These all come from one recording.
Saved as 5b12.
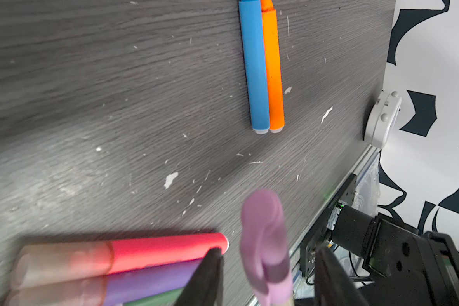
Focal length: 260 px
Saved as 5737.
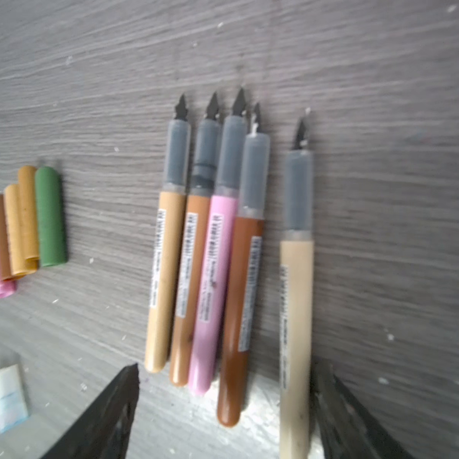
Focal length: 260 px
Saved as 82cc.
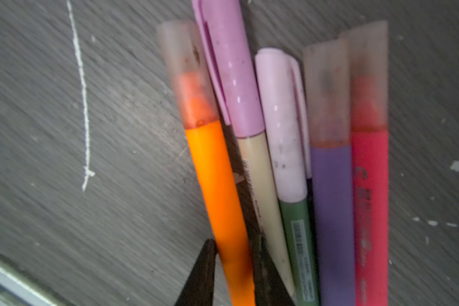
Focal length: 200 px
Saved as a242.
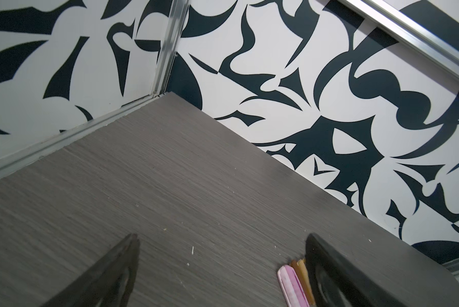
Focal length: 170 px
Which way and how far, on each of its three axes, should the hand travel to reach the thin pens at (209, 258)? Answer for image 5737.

Left 0.6 cm, up 3.1 cm, forward 2.8 cm

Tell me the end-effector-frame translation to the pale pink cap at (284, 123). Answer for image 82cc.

Right 1.9 cm, up 5.6 cm, forward 0.8 cm

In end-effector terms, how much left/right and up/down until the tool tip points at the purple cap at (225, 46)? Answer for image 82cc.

Left 0.3 cm, up 8.1 cm

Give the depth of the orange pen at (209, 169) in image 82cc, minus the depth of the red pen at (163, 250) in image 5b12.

-8.2 cm

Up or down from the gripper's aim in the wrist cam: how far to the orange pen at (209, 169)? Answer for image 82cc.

Up 4.1 cm

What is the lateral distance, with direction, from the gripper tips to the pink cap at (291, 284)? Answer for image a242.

Right 11.4 cm

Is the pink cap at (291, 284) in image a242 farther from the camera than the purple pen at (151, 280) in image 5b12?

Yep

